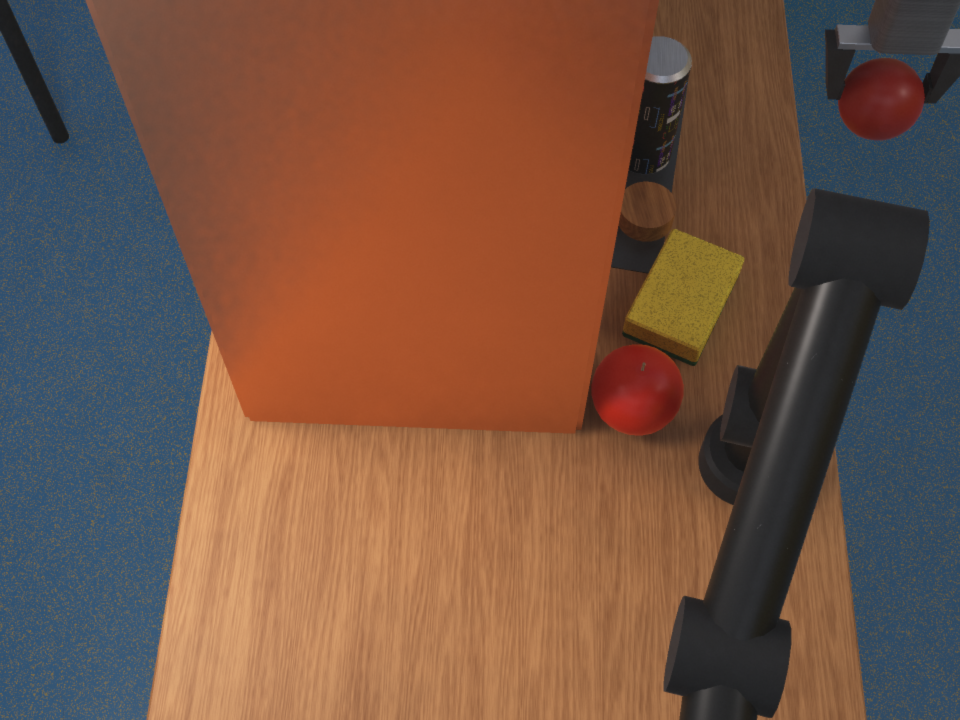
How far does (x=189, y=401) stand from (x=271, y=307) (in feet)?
3.23

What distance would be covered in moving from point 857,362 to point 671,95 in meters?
0.42

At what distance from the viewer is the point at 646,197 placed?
3.585ft

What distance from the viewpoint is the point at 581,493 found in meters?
0.98

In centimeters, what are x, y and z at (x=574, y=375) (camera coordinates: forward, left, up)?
(91.2, -7.2, -1.2)

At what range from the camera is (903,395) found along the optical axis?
1.79 metres

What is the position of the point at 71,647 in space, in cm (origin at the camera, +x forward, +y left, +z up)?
(160.3, 54.6, -38.4)

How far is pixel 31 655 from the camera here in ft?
5.24

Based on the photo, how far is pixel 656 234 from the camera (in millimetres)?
1087

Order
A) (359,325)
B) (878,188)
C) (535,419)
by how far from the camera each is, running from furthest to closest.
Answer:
(878,188) > (535,419) > (359,325)

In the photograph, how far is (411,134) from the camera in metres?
0.67

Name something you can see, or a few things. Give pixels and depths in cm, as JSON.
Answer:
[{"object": "can", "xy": [660, 105], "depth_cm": 104.2}, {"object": "cylinder", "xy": [647, 211], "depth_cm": 108.5}]

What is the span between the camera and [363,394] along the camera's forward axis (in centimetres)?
95.4

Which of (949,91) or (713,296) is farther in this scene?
(949,91)

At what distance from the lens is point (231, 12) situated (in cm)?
59.3

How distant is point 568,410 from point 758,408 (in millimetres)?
165

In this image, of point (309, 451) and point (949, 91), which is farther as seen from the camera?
point (949, 91)

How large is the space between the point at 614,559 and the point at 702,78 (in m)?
0.51
